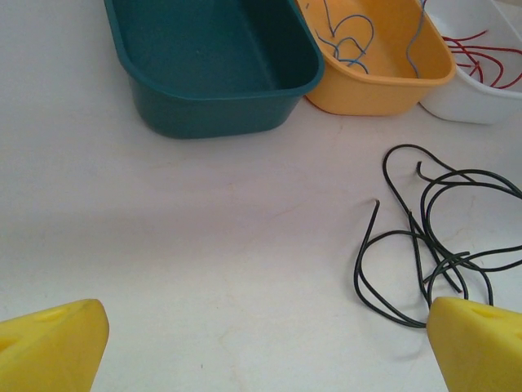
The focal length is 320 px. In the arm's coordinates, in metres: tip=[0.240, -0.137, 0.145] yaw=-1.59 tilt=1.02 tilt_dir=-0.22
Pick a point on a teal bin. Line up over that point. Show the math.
Teal bin: at (214, 67)
Where the gripper would land: (202, 353)
Offset right in the image ≈ -0.013 m (measured in the arm's xy plane; from this camera angle, the point appears right of the landing spot)
Offset up in the image ≈ 0.256 m
Image right, in the arm's axes = (cos(yaw), sin(yaw)) = (cos(-1.59), sin(-1.59)) = (-0.019, -1.000)
Image up, in the arm's axes = (-sin(yaw), cos(yaw)) = (1.000, -0.019)
Move = offset right × image right + offset up × image up = -0.013 × (-0.019, -1.000) + 0.256 × (1.000, -0.019) = (0.256, 0.008) m
New position = tip + move = (0.240, -0.137) + (0.256, 0.008) = (0.496, -0.129) m
Distance to move = √(0.256² + 0.008²) = 0.256 m
Lined up already (within 0.02 m)? 0.256 ≥ 0.02, so no
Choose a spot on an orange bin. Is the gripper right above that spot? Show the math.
Orange bin: at (390, 89)
Where the gripper would land: (202, 353)
Offset right in the image ≈ 0.146 m
Offset up in the image ≈ 0.220 m
Image right, in the arm's axes = (cos(yaw), sin(yaw)) = (cos(-1.59), sin(-1.59)) = (-0.019, -1.000)
Image up, in the arm's axes = (-sin(yaw), cos(yaw)) = (1.000, -0.019)
Move = offset right × image right + offset up × image up = 0.146 × (-0.019, -1.000) + 0.220 × (1.000, -0.019) = (0.217, -0.150) m
New position = tip + move = (0.240, -0.137) + (0.217, -0.150) = (0.457, -0.287) m
Distance to move = √(0.217² + (-0.150)²) = 0.264 m
Lined up (within 0.02 m)? 0.264 ≥ 0.02, so no
